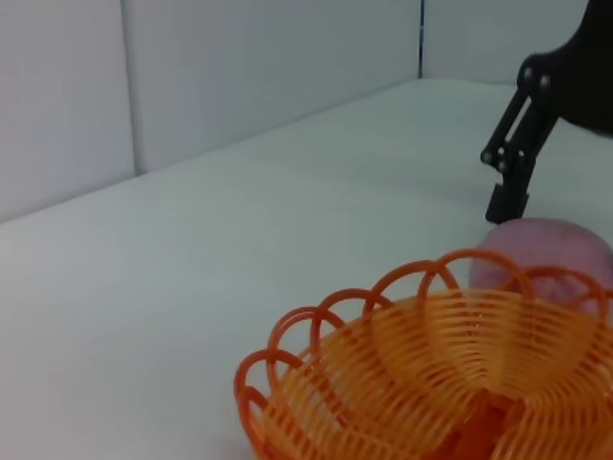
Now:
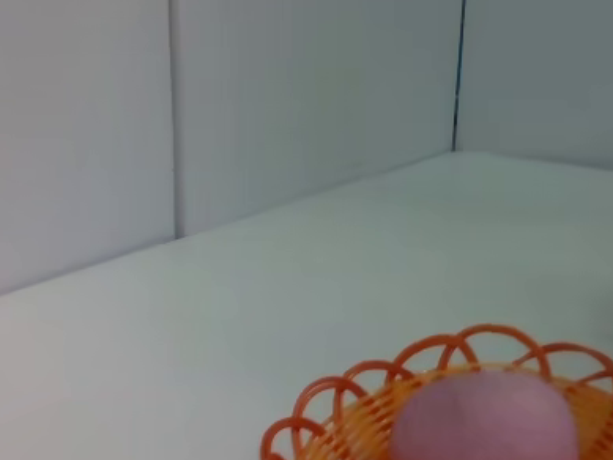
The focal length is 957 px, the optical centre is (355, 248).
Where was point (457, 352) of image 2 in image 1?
[437, 278]
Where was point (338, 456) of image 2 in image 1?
[316, 387]
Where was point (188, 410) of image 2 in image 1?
[157, 348]
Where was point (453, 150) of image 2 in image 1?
[419, 77]
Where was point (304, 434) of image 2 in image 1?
[280, 366]
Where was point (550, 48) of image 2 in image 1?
out of view
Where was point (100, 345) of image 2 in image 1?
[61, 287]
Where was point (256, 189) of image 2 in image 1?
[217, 123]
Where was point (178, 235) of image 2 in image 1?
[138, 171]
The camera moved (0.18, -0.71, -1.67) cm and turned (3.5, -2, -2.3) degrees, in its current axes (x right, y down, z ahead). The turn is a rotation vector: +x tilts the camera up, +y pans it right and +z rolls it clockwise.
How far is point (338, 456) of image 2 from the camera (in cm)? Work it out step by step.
Same point in image 1: (316, 387)
Lens distortion: small
Without the rotation = (316, 387) rotated by (-3.5, 2, 2.3) degrees = (342, 446)
Disparity in y = 446 - 456 = -10 px
Pixels from centre = 446 - 248 = 198 px
Depth = (focal length * move down - pixels from centre * move ahead) / disparity = (957 * (-0.71) - 198 * (-1.67)) / (-10) = (-679.47 - (-330.66)) / (-10) = -348.81 / (-10) = 34.9 cm
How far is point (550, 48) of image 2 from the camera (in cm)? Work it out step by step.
Same point in image 1: out of view, so can't triangulate
Depth by eye: about 83.1 cm
